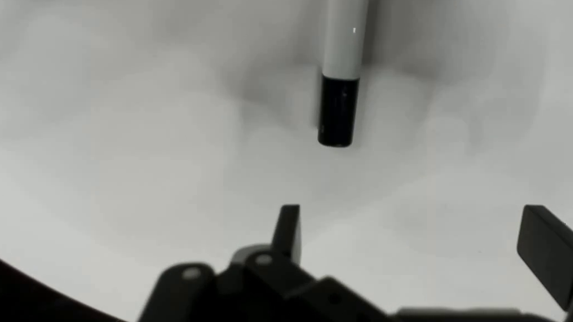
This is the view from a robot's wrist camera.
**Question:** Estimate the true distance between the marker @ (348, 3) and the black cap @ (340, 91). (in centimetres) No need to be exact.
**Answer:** 4 centimetres

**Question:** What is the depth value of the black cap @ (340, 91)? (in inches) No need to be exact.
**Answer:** 8 inches

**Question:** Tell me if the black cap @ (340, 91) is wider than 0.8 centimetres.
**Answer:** yes

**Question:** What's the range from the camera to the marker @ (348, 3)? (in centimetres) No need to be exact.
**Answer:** 19 centimetres

